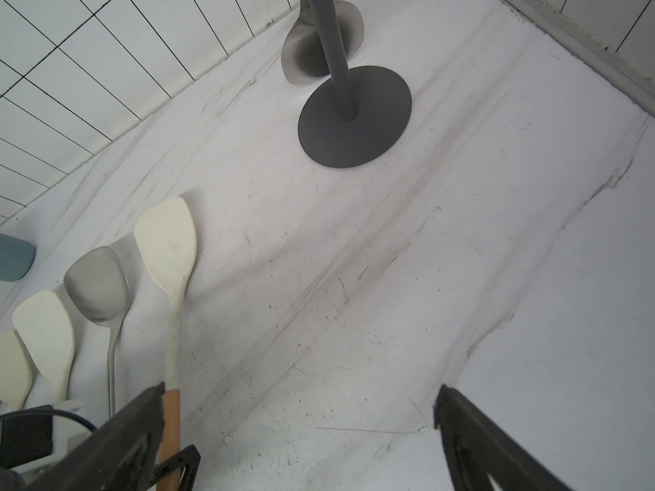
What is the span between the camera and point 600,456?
20.3cm

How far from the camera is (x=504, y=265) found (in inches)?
9.95

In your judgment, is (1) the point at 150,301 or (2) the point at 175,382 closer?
(2) the point at 175,382

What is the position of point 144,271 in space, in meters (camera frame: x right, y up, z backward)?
(-0.262, -0.035, -0.369)

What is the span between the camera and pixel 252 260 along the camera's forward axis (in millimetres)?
324

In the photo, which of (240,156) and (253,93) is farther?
(253,93)

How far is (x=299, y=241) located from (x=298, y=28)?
0.206m

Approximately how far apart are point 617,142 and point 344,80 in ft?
0.807

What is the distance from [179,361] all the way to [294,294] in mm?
159

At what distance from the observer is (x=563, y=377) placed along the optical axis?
0.220m

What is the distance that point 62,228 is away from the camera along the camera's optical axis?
1.495 ft

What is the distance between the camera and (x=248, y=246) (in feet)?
1.090

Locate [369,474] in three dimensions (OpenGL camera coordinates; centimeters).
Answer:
(3.4, -17.6, -23.2)

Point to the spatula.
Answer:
(166, 242)

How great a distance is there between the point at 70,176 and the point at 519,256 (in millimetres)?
729

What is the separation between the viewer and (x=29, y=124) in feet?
1.445

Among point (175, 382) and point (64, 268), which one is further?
point (64, 268)

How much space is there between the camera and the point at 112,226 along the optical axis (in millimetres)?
417
